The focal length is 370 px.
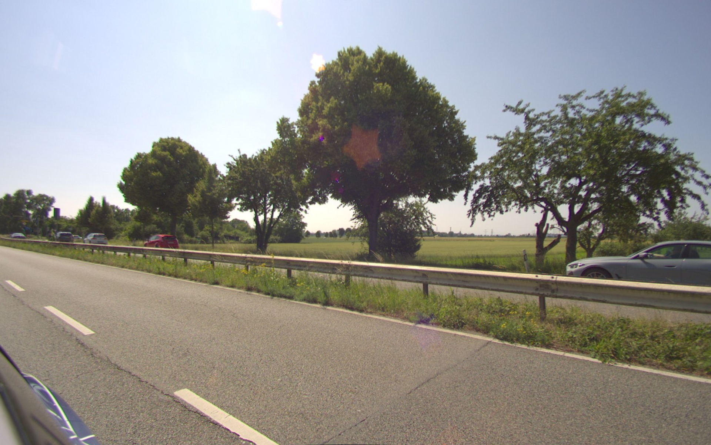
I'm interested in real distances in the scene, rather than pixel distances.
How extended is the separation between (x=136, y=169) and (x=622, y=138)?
172 feet

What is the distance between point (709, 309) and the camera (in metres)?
4.25

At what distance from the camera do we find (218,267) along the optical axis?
12.8 meters

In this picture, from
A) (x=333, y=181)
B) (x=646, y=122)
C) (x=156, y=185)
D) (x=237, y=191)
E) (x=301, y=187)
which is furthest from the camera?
(x=156, y=185)

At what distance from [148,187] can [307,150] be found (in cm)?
3528

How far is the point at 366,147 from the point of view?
2125 centimetres

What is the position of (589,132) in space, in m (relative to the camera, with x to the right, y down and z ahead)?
(8.94, -3.22, 13.78)

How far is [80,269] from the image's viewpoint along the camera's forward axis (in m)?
14.9

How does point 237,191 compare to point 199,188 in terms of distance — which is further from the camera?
point 199,188

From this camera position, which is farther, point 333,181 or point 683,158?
point 333,181

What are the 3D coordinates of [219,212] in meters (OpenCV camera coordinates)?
(-15.59, -1.05, 43.99)

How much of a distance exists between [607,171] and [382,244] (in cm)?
2334

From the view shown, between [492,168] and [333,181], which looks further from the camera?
[333,181]

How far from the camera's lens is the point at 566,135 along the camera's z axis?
14.9 meters

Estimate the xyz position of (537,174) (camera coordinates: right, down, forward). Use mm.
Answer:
(8982, -2202, 17727)

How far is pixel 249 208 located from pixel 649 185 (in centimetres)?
2796

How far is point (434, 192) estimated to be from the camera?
83.1ft

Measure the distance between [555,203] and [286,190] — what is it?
65.9ft

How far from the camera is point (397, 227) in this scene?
38.5 meters

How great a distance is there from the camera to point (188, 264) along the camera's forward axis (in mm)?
12959

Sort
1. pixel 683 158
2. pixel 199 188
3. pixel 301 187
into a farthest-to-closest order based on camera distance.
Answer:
pixel 199 188 > pixel 301 187 > pixel 683 158

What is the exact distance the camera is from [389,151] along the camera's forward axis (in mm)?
20391

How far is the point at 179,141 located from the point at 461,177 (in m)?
43.9
